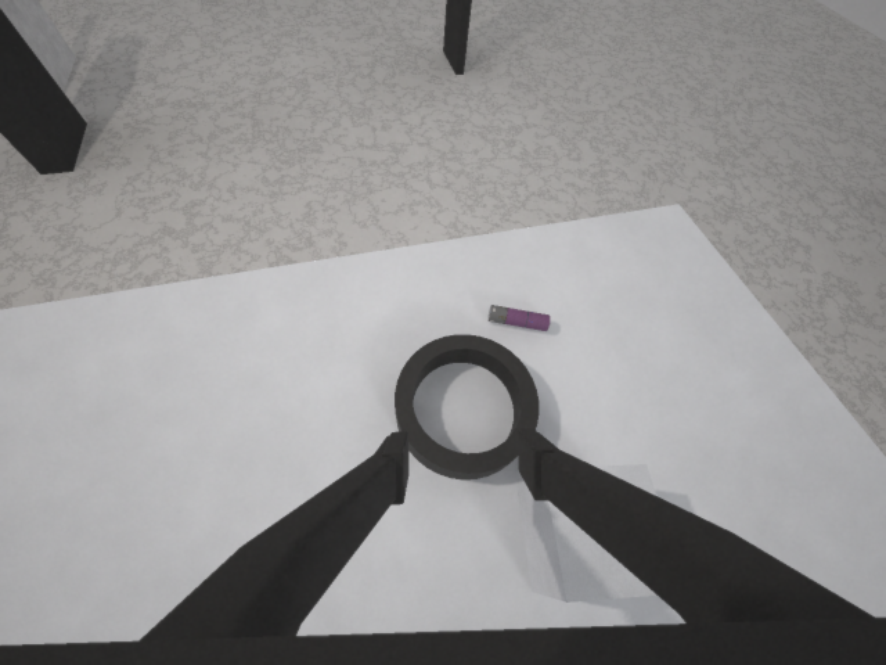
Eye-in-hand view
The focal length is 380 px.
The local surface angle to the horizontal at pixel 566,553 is 1 degree.
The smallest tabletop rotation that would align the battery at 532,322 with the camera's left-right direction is 9 degrees.
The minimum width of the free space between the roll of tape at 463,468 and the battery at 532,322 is 1.1 inches.
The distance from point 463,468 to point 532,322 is 5.3 inches.
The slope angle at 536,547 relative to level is 90 degrees.
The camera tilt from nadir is 31 degrees.
